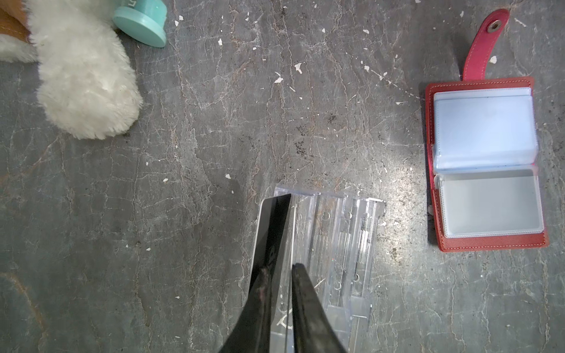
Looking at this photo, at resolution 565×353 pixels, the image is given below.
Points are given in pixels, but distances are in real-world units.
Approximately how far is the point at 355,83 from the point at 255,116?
11.2 cm

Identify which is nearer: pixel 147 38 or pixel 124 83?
pixel 124 83

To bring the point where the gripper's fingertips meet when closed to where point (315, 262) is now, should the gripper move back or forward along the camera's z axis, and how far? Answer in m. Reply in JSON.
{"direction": "forward", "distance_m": 0.114}

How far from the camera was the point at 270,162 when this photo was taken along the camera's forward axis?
212 millimetres

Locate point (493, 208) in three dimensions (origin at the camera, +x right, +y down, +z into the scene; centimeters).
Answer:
(20.6, 3.8, 19.3)

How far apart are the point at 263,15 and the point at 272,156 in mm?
144

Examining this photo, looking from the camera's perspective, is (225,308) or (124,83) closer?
(124,83)

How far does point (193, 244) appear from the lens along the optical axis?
21.4 centimetres

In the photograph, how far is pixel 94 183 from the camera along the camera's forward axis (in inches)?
8.63

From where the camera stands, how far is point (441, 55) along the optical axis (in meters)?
0.209

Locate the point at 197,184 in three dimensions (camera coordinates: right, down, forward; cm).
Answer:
(-9.2, 1.7, 21.5)

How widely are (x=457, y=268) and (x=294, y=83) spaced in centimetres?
24.6

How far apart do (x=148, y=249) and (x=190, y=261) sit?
49 millimetres

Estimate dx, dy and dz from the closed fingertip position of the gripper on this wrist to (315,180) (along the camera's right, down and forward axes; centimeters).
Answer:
(3.6, -3.8, 11.6)

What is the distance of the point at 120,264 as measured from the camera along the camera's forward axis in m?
0.216

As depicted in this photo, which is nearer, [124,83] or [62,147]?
[124,83]

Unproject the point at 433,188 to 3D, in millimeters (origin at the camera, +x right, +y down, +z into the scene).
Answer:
(155, 20, 202)

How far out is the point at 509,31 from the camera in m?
0.207

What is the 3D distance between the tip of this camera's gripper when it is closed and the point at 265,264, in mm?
13

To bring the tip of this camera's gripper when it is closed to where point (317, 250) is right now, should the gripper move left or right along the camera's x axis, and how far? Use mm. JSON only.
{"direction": "right", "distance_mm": 39}

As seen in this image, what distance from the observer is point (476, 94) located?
19.8 cm

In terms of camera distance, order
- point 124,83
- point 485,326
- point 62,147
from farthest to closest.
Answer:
point 62,147, point 485,326, point 124,83

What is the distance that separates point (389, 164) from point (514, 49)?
172 millimetres

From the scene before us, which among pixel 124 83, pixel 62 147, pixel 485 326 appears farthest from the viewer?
pixel 62 147

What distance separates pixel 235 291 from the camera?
211 mm

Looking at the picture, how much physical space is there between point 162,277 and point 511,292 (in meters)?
0.362

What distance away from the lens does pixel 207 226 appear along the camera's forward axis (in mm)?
213
